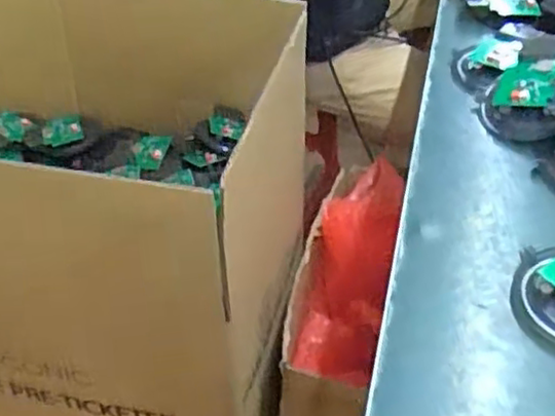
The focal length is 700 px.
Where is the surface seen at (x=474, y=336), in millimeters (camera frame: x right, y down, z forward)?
(120, 77, 432)

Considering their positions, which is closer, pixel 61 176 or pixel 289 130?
pixel 61 176

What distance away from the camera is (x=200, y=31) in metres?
0.95

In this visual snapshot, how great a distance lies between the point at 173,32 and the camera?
961mm

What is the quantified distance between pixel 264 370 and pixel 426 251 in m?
0.49

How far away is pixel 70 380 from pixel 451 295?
1.812 ft

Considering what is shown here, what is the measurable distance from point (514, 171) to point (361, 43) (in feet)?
1.83

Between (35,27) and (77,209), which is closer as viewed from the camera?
(77,209)

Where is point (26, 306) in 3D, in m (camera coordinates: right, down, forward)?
(-0.271, 0.105, 0.779)

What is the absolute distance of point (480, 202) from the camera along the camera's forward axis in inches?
20.41

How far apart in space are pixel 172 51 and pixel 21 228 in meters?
0.41

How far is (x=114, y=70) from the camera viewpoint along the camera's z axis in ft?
3.44

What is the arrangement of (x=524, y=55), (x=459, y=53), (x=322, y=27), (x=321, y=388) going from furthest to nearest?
(x=322, y=27) → (x=321, y=388) → (x=459, y=53) → (x=524, y=55)

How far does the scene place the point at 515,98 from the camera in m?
0.58

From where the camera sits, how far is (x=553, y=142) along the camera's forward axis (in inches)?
21.79

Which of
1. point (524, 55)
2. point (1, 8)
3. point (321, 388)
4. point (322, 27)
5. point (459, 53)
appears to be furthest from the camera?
point (322, 27)

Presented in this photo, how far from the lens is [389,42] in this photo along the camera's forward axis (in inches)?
41.81

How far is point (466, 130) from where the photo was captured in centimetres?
58.4

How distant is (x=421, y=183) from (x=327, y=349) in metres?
0.50

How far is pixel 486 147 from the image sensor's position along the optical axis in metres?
0.57

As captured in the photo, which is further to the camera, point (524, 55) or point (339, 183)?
point (339, 183)

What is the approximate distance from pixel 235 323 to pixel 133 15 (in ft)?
1.45

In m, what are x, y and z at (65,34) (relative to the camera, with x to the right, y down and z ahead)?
(-0.304, -0.250, 0.998)
